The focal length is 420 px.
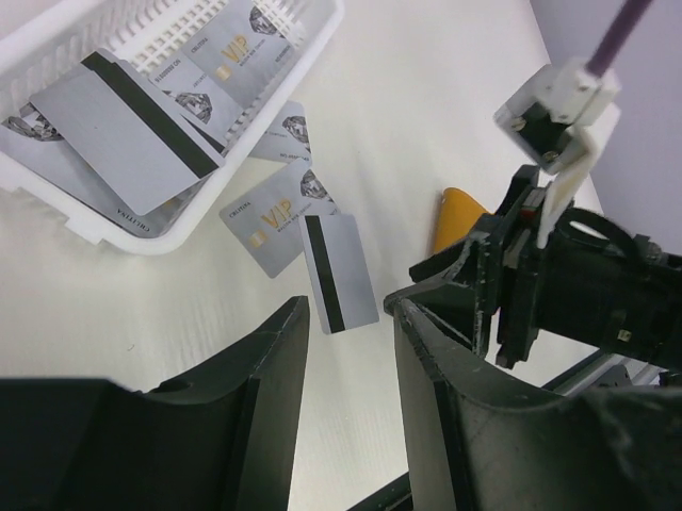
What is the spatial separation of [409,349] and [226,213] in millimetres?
185

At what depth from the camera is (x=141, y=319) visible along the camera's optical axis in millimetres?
213

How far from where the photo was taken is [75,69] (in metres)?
0.219

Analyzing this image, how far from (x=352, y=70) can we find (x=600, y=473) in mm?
390

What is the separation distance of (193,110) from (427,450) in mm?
246

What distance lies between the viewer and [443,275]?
24.0 centimetres

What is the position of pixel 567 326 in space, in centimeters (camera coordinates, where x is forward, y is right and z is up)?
(21.3, 11.4, -3.6)

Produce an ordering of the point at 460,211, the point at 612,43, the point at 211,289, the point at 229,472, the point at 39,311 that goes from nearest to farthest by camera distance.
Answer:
the point at 229,472 → the point at 612,43 → the point at 39,311 → the point at 211,289 → the point at 460,211

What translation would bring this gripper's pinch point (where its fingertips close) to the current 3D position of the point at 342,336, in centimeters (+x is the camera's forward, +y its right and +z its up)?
(14.0, -0.4, -3.7)

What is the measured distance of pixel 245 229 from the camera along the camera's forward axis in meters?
0.264

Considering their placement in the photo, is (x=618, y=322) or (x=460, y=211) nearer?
(x=618, y=322)

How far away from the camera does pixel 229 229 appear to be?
25.7cm

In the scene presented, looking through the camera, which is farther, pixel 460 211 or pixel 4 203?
pixel 460 211

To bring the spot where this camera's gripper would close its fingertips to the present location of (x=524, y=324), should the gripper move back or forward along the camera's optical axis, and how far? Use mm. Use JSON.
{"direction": "forward", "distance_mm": 66}

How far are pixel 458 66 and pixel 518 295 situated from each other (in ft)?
1.288

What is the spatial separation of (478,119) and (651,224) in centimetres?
41.6

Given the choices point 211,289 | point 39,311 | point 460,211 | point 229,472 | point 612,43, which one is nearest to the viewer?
point 229,472

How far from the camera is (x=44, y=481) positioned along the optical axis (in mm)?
30

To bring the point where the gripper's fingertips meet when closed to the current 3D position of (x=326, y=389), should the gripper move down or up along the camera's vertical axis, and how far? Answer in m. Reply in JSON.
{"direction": "down", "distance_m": 0.067}

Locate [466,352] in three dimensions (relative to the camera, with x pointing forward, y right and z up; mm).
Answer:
(95, 27, -22)

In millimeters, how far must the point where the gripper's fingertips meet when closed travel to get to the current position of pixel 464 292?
102

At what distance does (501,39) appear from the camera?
61.6cm

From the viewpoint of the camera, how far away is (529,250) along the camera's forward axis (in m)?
0.194

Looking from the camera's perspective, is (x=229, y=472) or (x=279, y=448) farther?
(x=279, y=448)

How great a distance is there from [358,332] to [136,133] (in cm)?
18.7

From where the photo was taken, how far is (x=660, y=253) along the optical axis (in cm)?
19.9

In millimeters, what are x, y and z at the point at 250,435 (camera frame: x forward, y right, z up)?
(69, -16, -30)
